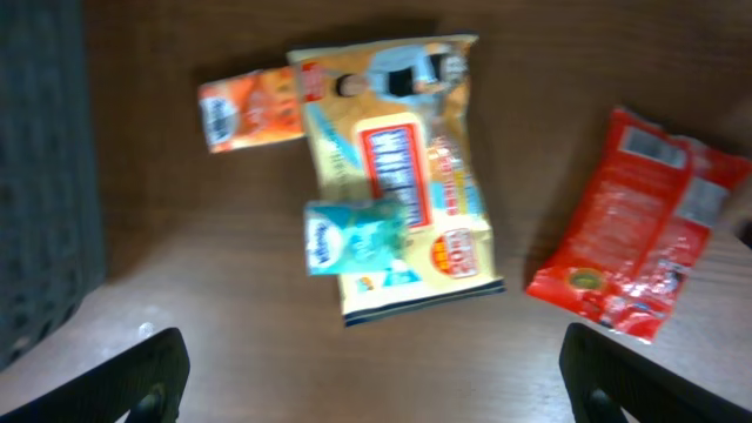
**Question:** If the small teal-green plastic packet at column 356, row 230 is handed over to where the Play packet at column 615, row 274 sits, which way does it travel in the image, right or left?
**Answer:** Right

**Question:** Suppose the picture is reflected across a vertical line. Would the Play packet at column 615, row 274 then sit to the left or right of the yellow packet at column 384, row 88?
**Answer:** Left

